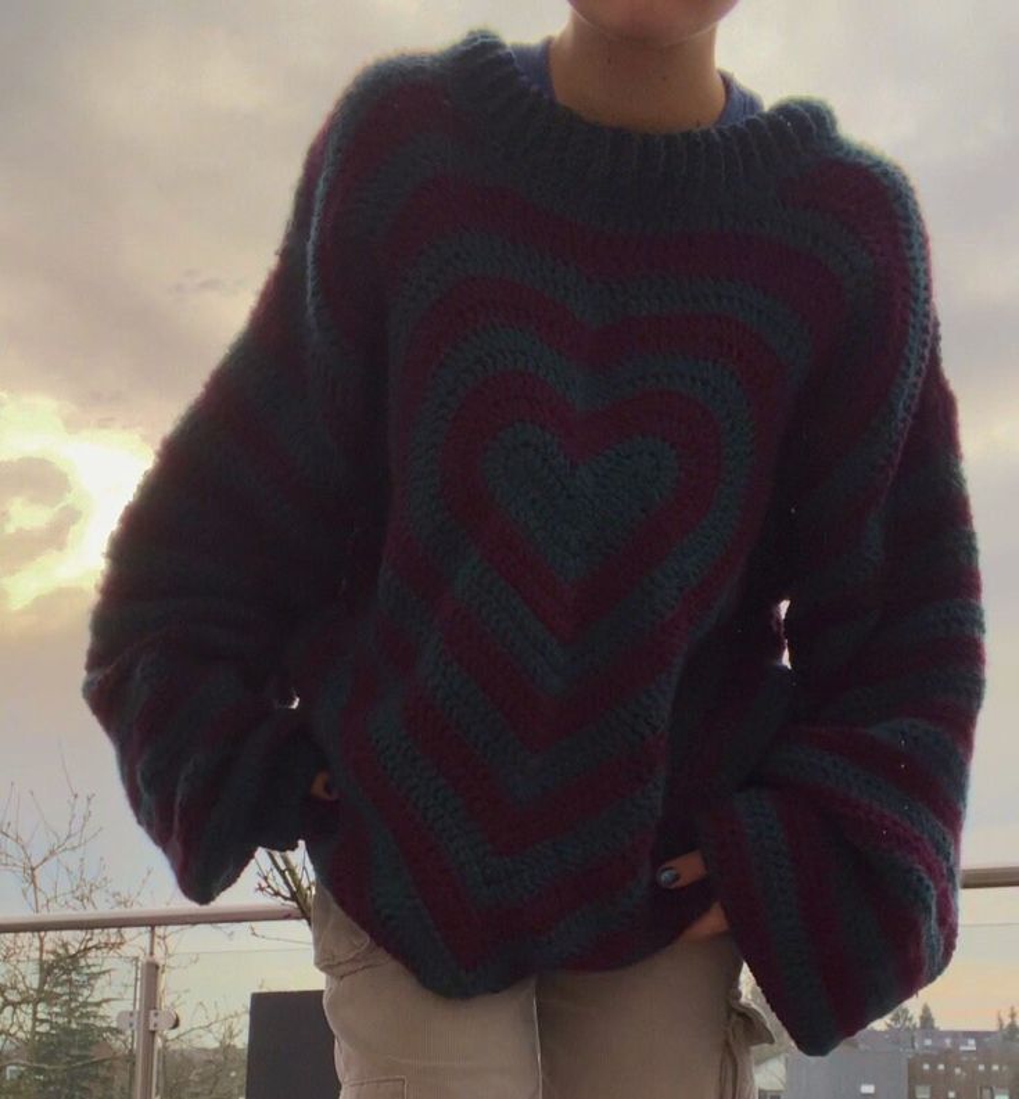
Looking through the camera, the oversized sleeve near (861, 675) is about 1.46 m away.
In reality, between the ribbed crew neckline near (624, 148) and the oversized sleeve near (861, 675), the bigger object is the oversized sleeve.
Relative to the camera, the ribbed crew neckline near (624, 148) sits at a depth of 1.42 m.
